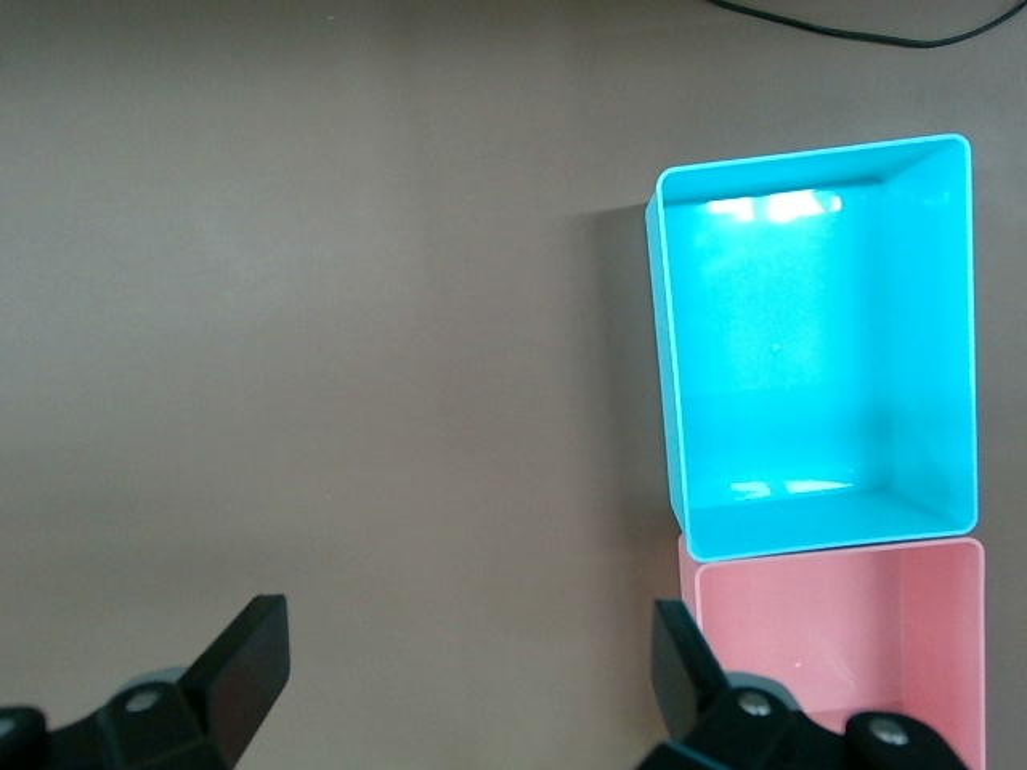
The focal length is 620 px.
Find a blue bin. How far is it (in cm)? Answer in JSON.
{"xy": [814, 271], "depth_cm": 56.9}
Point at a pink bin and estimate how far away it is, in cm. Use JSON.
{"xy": [860, 629], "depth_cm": 60.1}
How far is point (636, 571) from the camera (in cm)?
60.9
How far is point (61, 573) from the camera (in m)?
0.616
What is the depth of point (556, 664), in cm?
62.3
